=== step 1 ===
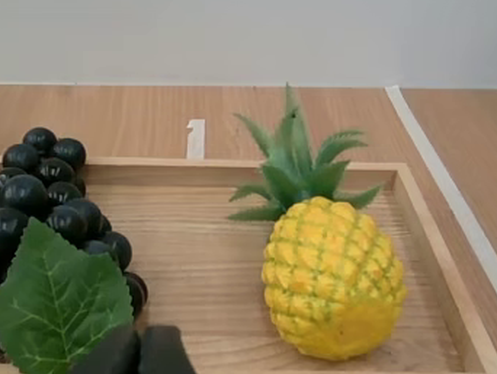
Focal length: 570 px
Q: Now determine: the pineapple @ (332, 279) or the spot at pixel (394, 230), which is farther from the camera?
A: spot at pixel (394, 230)
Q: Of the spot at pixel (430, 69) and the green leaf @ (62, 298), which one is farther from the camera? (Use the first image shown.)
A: spot at pixel (430, 69)
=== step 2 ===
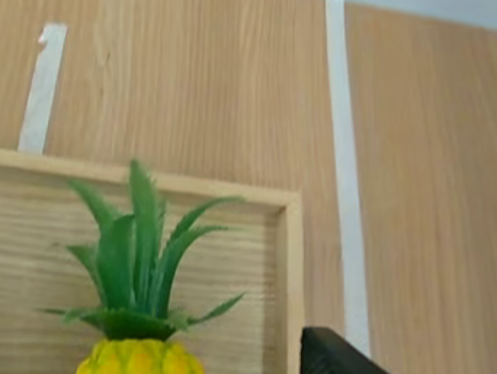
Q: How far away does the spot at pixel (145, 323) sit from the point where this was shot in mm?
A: 191
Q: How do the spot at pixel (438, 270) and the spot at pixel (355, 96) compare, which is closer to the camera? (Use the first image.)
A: spot at pixel (438, 270)
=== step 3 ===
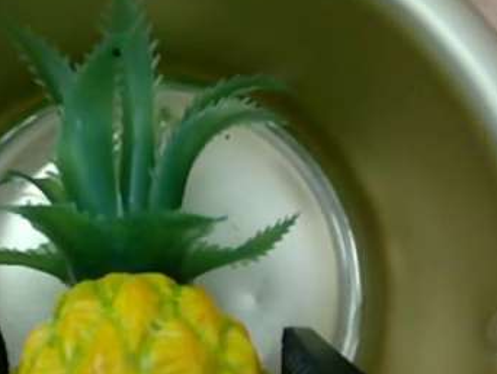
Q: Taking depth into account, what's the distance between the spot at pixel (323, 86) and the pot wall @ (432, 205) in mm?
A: 40
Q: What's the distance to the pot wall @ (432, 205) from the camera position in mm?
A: 136
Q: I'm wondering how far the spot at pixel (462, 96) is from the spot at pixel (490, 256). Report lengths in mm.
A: 34
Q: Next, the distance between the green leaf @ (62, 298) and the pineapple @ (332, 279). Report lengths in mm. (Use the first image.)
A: 104
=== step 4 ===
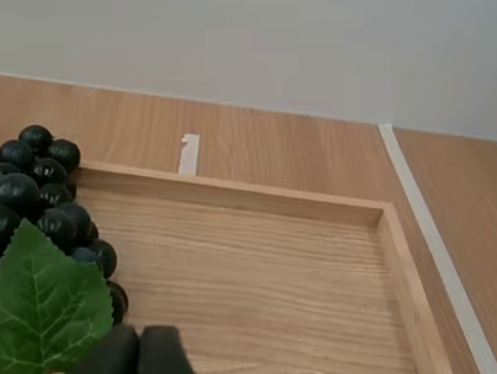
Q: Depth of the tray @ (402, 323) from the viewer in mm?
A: 295
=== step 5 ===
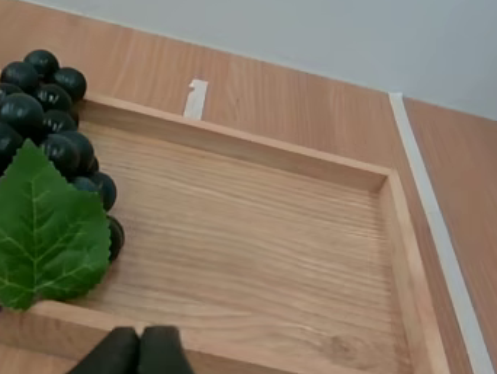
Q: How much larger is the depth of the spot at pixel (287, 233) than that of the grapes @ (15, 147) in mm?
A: 87
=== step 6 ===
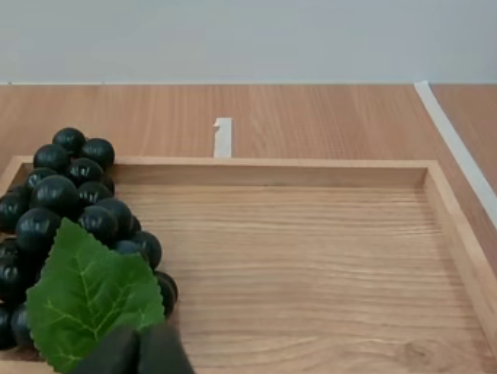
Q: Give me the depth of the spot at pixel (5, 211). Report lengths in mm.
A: 267
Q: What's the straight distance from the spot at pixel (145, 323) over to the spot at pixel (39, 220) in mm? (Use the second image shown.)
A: 86
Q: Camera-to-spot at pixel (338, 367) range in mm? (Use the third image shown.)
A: 95
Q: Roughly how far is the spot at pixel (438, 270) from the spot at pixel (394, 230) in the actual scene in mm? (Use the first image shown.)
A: 46
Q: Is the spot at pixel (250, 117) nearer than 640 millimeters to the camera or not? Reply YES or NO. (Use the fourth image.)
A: YES
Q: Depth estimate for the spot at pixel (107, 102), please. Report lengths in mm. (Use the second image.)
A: 290
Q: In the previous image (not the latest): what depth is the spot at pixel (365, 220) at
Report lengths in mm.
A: 332
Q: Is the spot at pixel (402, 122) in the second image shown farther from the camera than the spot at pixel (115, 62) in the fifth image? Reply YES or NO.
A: NO
